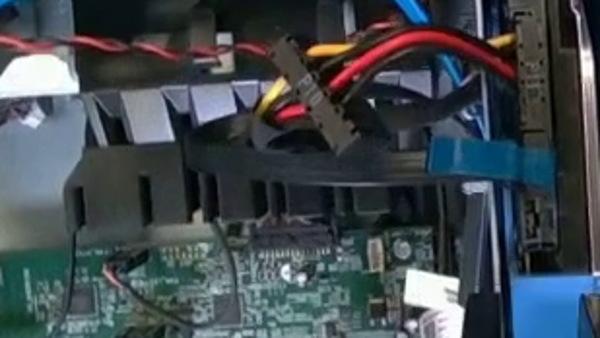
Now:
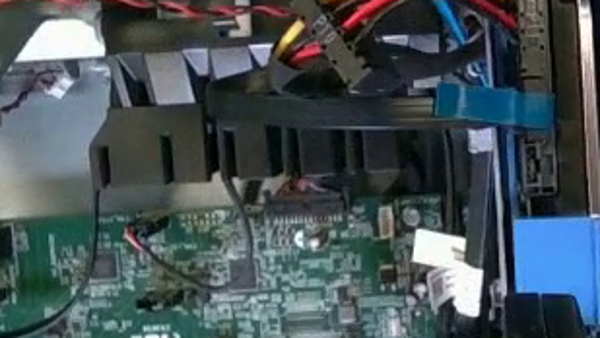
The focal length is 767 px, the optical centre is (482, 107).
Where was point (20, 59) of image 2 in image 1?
out of view
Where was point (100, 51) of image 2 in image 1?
[74, 88]
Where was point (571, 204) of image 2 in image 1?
[573, 261]
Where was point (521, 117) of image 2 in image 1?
[520, 173]
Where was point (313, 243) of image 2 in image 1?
[300, 277]
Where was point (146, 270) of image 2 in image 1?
[126, 306]
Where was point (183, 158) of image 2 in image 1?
[162, 197]
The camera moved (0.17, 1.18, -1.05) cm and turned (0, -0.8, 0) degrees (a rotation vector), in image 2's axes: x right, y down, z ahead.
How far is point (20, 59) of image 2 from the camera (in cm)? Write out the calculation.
In image 1: out of view, so can't triangulate
Depth ≈ 23.8 cm
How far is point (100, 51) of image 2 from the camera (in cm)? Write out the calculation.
In image 1: (74, 88)
Lens distortion: small
Without the rotation = (74, 88) rotated by (0, 0.8, 0) degrees = (88, 88)
Parallax in y = 88 − 51 = 37 px
Pixels from centre = 88 − 107 = -19 px
Depth = (focal length × move down − pixels from centre × move ahead) ÷ parallax = (767 × 1.18 − (-19) × (-1.05)) ÷ 37 = (905.06 − 19.95) ÷ 37 = 885.11 ÷ 37 = 23.9 cm
